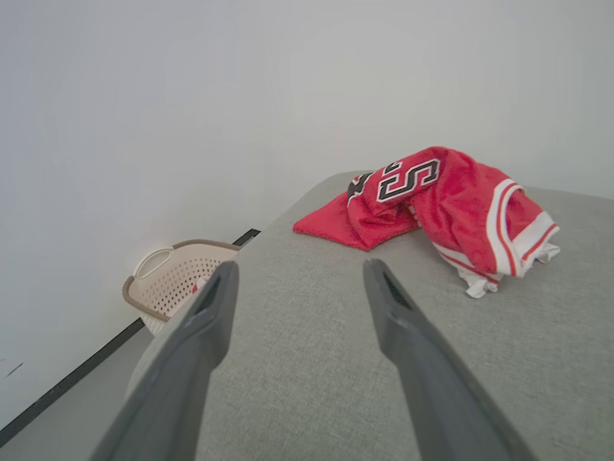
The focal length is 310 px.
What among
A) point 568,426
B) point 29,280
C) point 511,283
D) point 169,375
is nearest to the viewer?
point 169,375

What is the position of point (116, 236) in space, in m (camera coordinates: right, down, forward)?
(-0.468, 0.015, 0.764)

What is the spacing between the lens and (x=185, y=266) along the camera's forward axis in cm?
87.8

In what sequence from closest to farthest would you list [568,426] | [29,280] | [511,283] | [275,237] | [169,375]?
[169,375]
[568,426]
[511,283]
[275,237]
[29,280]

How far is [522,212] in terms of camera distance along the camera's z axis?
0.295 m

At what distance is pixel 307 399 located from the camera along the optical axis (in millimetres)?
229

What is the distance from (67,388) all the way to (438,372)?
1.052 m

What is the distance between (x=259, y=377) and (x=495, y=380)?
0.171 metres

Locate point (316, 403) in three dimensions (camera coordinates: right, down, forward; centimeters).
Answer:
(0.6, 12.2, 22.5)

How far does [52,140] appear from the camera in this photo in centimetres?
59.7

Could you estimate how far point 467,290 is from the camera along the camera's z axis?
28.5cm

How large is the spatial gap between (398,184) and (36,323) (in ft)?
2.695

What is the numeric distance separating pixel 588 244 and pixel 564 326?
5.29 inches

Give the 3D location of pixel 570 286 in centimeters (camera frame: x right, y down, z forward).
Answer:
(23.2, 4.9, 27.5)

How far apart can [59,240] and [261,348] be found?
2.118 feet

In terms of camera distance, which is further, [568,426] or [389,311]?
[568,426]

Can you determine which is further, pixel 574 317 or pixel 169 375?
pixel 574 317

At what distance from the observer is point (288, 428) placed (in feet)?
0.709

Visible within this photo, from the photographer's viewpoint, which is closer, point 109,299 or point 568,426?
point 568,426

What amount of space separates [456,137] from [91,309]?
93.8cm

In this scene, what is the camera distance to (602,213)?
375 mm

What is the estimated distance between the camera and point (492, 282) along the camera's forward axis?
271 millimetres

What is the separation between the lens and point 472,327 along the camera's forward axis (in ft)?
0.835
